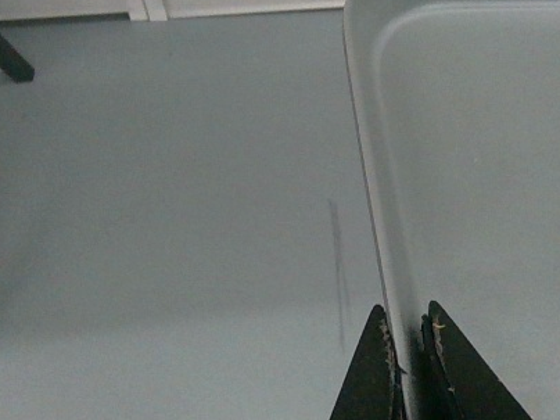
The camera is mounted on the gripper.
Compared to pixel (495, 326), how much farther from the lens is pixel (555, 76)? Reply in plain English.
Behind pixel (495, 326), at a greater camera distance, sits pixel (555, 76), by 3.3 cm.
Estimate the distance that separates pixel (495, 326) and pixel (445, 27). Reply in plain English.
The distance of pixel (495, 326) from pixel (445, 27) is about 8.4 cm.
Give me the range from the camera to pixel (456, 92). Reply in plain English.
Pixel (456, 92) lies at roughly 13.4 cm from the camera.
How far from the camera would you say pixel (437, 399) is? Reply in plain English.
From where the picture was taken, pixel (437, 399) is about 8.0 cm away.
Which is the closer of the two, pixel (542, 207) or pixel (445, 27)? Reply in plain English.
Of pixel (542, 207) and pixel (445, 27), nearest the camera position is pixel (542, 207).
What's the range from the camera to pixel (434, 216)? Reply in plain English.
The depth of pixel (434, 216) is 11.5 cm.
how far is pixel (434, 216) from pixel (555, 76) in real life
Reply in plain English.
Going straight from pixel (555, 76) to pixel (434, 216) covers 5.6 cm.
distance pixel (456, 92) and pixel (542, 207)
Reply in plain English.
The segment joining pixel (456, 92) and pixel (542, 207) has a length of 3.7 cm.
